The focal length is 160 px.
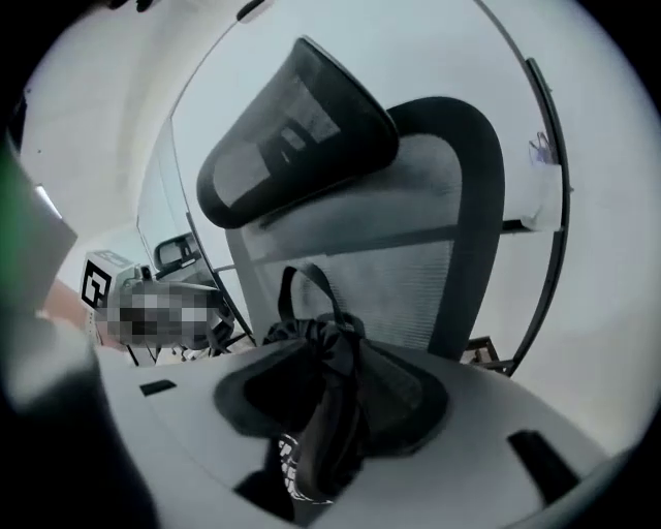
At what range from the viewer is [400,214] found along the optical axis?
17.3 centimetres

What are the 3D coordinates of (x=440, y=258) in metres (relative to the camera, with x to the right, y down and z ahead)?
(0.128, -0.006, 0.162)

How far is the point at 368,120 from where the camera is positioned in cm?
11.2

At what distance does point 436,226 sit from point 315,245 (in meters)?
0.172

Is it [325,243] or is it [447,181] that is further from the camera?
[325,243]

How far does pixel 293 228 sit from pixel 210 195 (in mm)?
184

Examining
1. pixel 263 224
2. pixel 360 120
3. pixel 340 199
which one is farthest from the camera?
pixel 263 224

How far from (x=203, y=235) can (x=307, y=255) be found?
2.199 ft

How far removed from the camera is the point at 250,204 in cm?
23.9

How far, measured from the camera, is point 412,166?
143 millimetres

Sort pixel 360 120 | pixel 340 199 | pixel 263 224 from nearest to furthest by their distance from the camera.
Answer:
pixel 360 120, pixel 340 199, pixel 263 224

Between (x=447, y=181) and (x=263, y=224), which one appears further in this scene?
(x=263, y=224)

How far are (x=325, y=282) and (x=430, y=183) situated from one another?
200mm

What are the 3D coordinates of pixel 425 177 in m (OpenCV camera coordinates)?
(0.102, -0.095, 0.142)

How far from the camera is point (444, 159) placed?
0.403 feet

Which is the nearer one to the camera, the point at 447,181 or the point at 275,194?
the point at 447,181

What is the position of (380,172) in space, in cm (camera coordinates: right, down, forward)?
(5.7, -10.8, 16.3)

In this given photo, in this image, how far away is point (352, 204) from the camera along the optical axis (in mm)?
197

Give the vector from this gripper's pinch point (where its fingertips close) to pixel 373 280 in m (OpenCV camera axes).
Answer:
(0.066, -0.030, 0.110)

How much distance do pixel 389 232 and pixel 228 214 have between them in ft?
0.948

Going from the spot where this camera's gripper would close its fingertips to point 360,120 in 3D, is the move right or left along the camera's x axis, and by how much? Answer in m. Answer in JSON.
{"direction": "right", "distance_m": 0.034}

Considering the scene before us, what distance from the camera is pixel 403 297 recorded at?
0.656 ft

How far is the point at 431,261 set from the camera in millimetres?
170

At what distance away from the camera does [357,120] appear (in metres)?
0.114

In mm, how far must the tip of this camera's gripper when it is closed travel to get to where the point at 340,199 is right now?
171

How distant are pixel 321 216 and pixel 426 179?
14.6 centimetres
